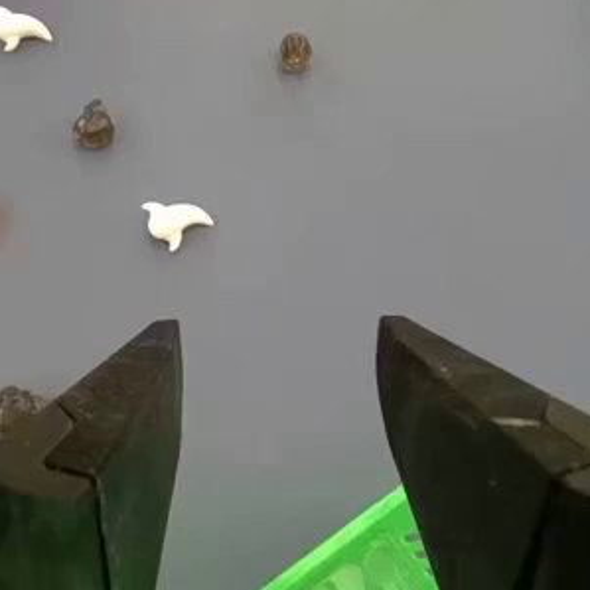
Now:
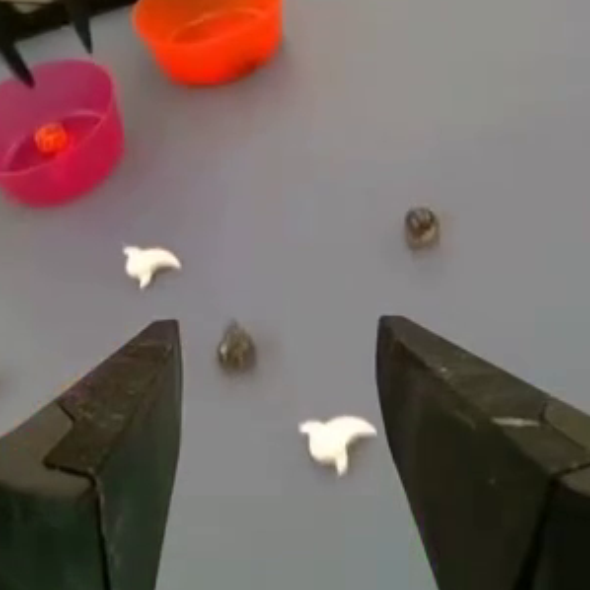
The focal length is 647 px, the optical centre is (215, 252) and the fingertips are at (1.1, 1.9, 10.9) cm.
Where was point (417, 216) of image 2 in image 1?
[293, 42]
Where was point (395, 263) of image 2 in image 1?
[263, 86]
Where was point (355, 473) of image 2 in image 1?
[186, 252]
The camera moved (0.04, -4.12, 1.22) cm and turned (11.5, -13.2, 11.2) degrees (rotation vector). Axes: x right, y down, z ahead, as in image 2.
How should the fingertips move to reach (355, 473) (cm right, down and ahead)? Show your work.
Match in image 1: (186, 252)
Lens distortion: small
Without the rotation = (186, 252) rotated by (-11.5, 13.2, -11.2) degrees = (351, 375)
Parallax in y = 375 - 473 = -98 px
Pixels from centre = 375 - 252 = 123 px
Depth = (focal length · move down - pixels from centre · move ahead) / parallax = (647 · (-4.12) - 123 · 1.22) / (-98) = (-2665.64 - 150.06) / (-98) = -2815.7 / (-98) = 28.7 cm
Right of the camera = (x - centre x) · depth / focal length = (355 - 215) · 28.7 / 647 = 6.2 cm
Down from the camera = (y - centre y) · depth / focal length = (473 - 252) · 28.7 / 647 = 9.8 cm
From the fingertips = (right, down, depth) - fingertips = (6.2, 9.8, 28.7) - (1.1, 1.9, 10.9) = (5.1, 7.9, 17.8) cm
If I closed now, would that point be between the fingertips? no
